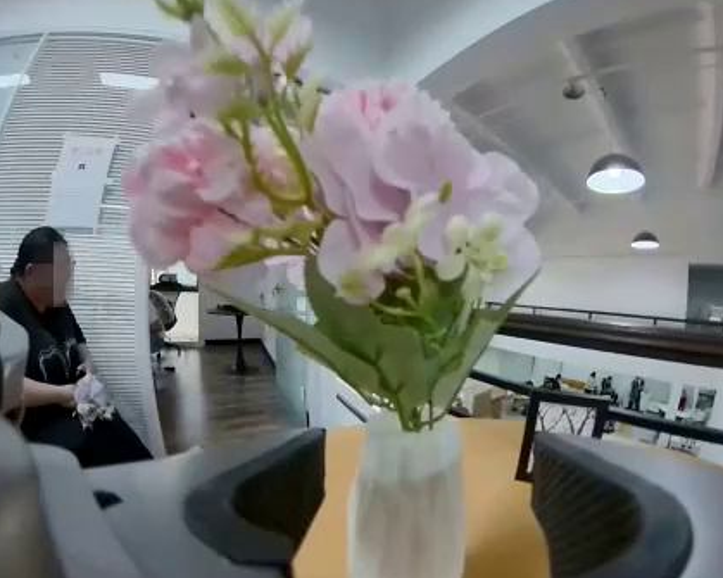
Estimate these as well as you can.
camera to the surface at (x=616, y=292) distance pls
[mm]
3712
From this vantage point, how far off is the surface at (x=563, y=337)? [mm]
501
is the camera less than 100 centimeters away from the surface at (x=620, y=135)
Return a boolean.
false
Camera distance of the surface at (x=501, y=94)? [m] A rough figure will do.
2.30
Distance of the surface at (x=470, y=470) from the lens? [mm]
309
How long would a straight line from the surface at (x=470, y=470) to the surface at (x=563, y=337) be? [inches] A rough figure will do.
16
